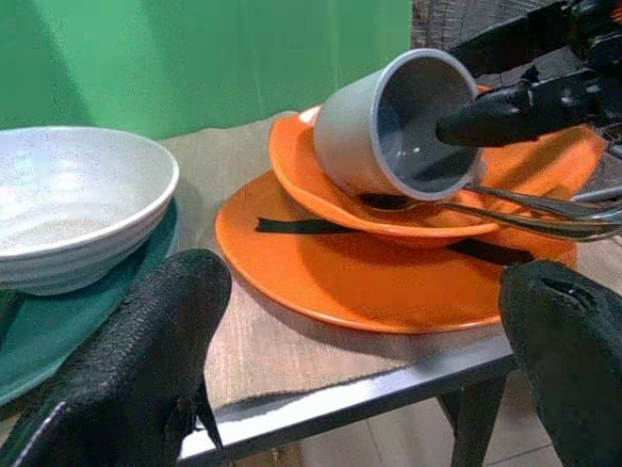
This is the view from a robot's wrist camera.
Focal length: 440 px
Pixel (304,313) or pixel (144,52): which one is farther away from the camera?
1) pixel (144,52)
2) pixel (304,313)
1) pixel (144,52)
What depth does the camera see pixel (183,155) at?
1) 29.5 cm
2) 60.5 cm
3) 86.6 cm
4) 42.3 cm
4) 42.3 cm
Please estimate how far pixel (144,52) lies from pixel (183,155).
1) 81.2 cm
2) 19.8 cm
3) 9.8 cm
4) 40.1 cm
3) 9.8 cm
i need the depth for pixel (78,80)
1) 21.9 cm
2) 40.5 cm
2) 40.5 cm
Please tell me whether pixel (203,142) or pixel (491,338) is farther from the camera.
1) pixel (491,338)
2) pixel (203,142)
2) pixel (203,142)
